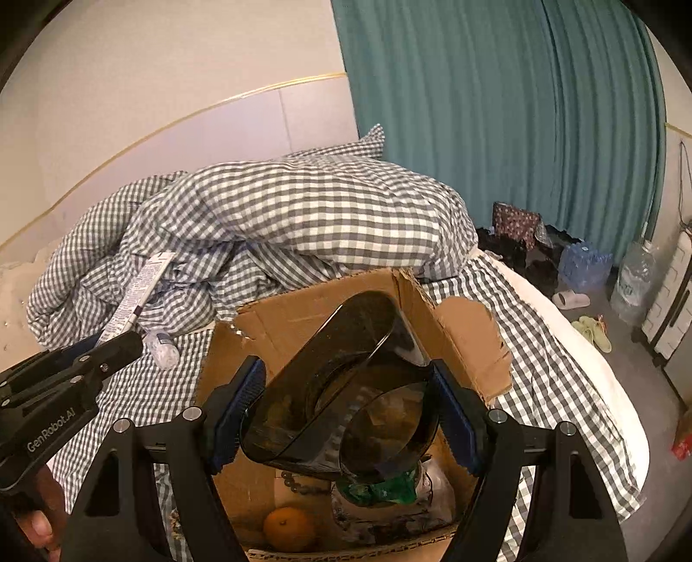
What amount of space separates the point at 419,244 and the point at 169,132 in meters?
1.373

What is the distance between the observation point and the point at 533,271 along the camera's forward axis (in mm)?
1347

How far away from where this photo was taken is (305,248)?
1.103ft

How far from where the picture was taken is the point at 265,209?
1.122ft

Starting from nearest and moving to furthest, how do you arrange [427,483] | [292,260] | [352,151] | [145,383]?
[427,483] → [292,260] → [145,383] → [352,151]

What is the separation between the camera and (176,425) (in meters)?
0.063

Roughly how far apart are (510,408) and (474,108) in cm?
164.4

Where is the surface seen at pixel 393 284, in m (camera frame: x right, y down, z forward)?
(0.059, -0.007, 0.330)

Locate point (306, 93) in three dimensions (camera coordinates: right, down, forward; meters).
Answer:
(-0.188, -0.930, 1.004)

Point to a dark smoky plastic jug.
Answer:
[342,389]

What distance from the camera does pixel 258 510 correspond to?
0.205 m

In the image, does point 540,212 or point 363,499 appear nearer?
point 363,499

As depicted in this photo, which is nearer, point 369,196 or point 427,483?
point 427,483

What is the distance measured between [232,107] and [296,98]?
12.34 inches

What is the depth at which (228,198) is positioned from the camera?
1.171 feet

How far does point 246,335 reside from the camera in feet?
1.133

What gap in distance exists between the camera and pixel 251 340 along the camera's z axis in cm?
35.0

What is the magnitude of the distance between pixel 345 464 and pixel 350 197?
31.1 centimetres
